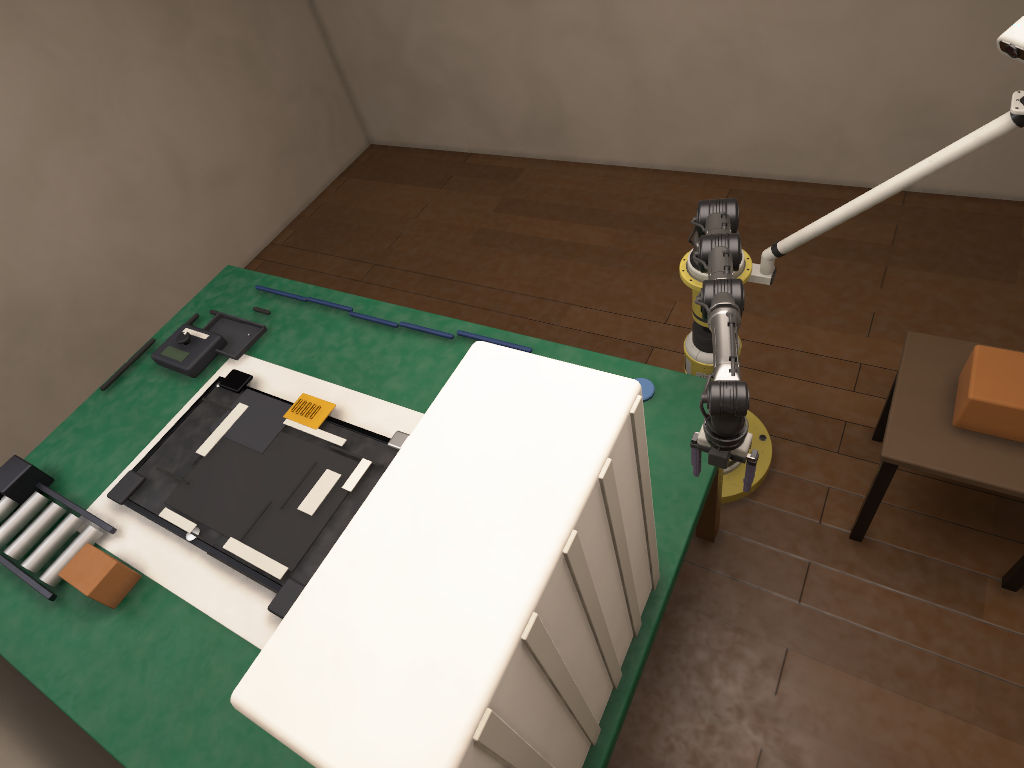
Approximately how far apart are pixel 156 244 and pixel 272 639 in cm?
312.0

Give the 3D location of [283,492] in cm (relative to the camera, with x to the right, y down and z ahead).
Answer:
(-57.2, 27.1, 154.0)

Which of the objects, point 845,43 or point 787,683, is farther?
point 845,43

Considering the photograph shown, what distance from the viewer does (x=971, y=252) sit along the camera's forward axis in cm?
252.4

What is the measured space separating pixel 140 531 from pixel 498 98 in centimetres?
290.7

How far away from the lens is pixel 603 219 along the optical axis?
3.19m

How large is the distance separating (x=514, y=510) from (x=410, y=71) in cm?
361.1

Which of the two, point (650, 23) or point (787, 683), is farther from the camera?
point (650, 23)

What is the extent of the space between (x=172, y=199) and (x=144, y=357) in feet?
4.95

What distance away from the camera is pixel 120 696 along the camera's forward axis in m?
1.33

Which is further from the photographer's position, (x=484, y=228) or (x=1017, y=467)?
(x=484, y=228)

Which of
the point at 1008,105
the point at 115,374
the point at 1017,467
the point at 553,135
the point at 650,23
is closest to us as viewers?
the point at 1017,467

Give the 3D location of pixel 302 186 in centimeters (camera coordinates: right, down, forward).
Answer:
(-132.0, -124.4, 388.0)

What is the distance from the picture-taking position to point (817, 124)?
2794 mm

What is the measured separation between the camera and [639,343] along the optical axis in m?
2.61

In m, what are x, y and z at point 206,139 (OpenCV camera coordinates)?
(-1.623, -1.299, 3.271)

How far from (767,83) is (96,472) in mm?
3007

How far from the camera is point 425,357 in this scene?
177.7 cm

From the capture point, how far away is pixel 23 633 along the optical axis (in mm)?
1486

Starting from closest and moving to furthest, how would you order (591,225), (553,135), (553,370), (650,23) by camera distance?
(553,370) → (650,23) → (591,225) → (553,135)

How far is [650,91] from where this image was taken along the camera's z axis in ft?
10.00

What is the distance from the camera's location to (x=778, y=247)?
1.45 m

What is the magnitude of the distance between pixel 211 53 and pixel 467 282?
1.79 metres
